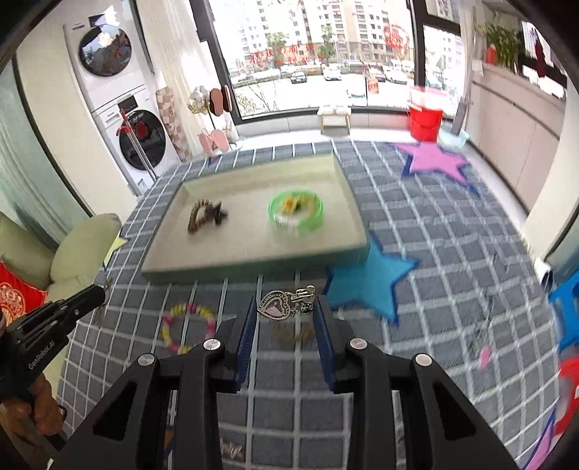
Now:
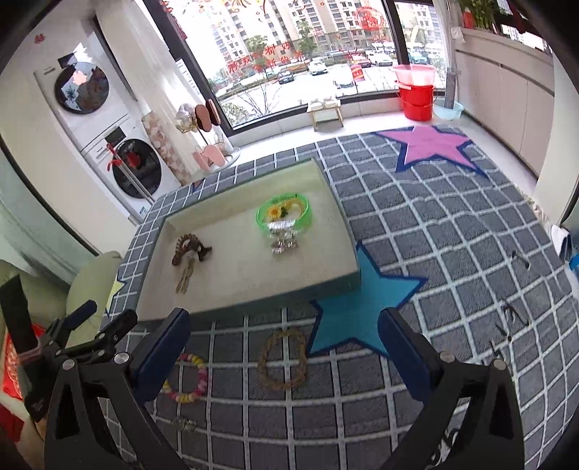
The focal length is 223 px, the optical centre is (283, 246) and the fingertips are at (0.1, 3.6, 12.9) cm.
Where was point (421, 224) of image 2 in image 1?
[419, 222]
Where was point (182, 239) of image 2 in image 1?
[199, 203]
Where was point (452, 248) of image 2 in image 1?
[444, 243]
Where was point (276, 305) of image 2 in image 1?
[290, 267]
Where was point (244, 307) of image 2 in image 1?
[259, 266]
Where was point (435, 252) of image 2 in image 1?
[430, 244]
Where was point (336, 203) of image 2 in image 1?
[351, 192]
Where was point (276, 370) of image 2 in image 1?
[287, 325]
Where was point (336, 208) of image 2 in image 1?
[351, 196]
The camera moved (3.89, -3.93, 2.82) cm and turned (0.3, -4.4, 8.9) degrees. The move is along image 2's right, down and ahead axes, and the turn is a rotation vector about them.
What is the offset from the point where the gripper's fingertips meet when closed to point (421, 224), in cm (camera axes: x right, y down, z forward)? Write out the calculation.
Same point in image 1: (419, 222)
Lens distortion: too large to triangulate
Estimated depth ≈ 22.2 cm
Right of the camera ≈ 16.0 cm
Down from the camera ≈ -2.6 cm
Offset = (right, down, depth) − fingertips = (16.0, -2.6, 22.2) − (0.1, 3.6, 12.9) = (15.9, -6.2, 9.3) cm
Would closing now pinch that exact spot? no
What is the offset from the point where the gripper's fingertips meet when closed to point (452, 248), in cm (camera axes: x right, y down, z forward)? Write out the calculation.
Same point in image 1: (444, 243)
Lens distortion: too large to triangulate
Estimated depth ≈ 18.9 cm
Right of the camera ≈ 18.2 cm
Down from the camera ≈ 0.2 cm
Offset = (right, down, depth) − fingertips = (18.2, 0.2, 18.9) − (0.1, 3.6, 12.9) = (18.1, -3.4, 6.0) cm
Would closing now pinch that exact spot? no
